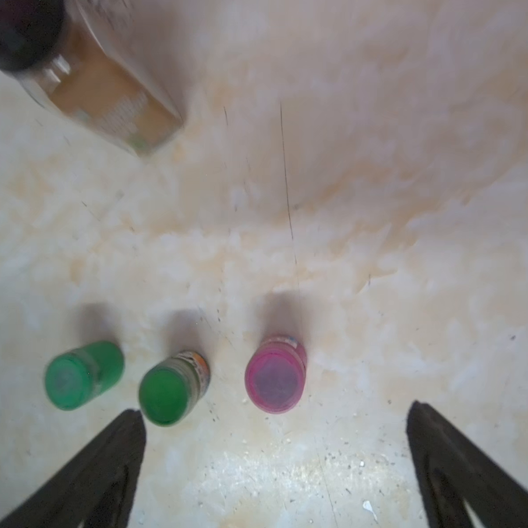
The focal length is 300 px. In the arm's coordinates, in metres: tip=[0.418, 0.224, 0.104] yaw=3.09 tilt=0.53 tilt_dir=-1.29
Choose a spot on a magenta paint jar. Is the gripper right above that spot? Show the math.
Magenta paint jar: pixel (274, 378)
Going straight down, the gripper lands at: (300, 357)
Offset right in the image ≈ -0.012 m
Offset up in the image ≈ -0.011 m
Image right, in the arm's axes = (cos(yaw), sin(yaw)) = (cos(3.09), sin(3.09)) = (-0.999, 0.052)
Image up, in the arm's axes = (-sin(yaw), cos(yaw)) = (-0.052, -0.999)
Move = offset right × image right + offset up × image up = -0.012 × (-0.999, 0.052) + (-0.011) × (-0.052, -0.999) = (0.013, 0.010) m
Goal = tip + move = (0.418, 0.224) + (0.013, 0.010) = (0.431, 0.234) m
Distance to move = √(0.013² + 0.010²) = 0.016 m
Lined up (within 0.02 m)? 0.016 < 0.02, so yes
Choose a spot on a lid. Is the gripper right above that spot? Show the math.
Lid: pixel (8, 28)
Going straight down, the gripper lands at: (300, 357)
Offset right in the image ≈ -0.106 m
Offset up in the image ≈ 0.133 m
Image right, in the arm's axes = (cos(yaw), sin(yaw)) = (cos(3.09), sin(3.09)) = (-0.999, 0.052)
Image up, in the arm's axes = (-sin(yaw), cos(yaw)) = (-0.052, -0.999)
Move = offset right × image right + offset up × image up = -0.106 × (-0.999, 0.052) + 0.133 × (-0.052, -0.999) = (0.099, -0.138) m
Goal = tip + move = (0.418, 0.224) + (0.099, -0.138) = (0.517, 0.086) m
Distance to move = √(0.099² + (-0.138)²) = 0.170 m
Lined up (within 0.02 m)? 0.170 ≥ 0.02, so no
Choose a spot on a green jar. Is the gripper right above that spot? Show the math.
Green jar: pixel (85, 371)
Going straight down, the gripper lands at: (300, 357)
Offset right in the image ≈ -0.130 m
Offset up in the image ≈ -0.015 m
Image right, in the arm's axes = (cos(yaw), sin(yaw)) = (cos(3.09), sin(3.09)) = (-0.999, 0.052)
Image up, in the arm's axes = (-sin(yaw), cos(yaw)) = (-0.052, -0.999)
Move = offset right × image right + offset up × image up = -0.130 × (-0.999, 0.052) + (-0.015) × (-0.052, -0.999) = (0.131, 0.008) m
Goal = tip + move = (0.418, 0.224) + (0.131, 0.008) = (0.549, 0.232) m
Distance to move = √(0.131² + 0.008²) = 0.131 m
Lined up (within 0.02 m)? 0.131 ≥ 0.02, so no
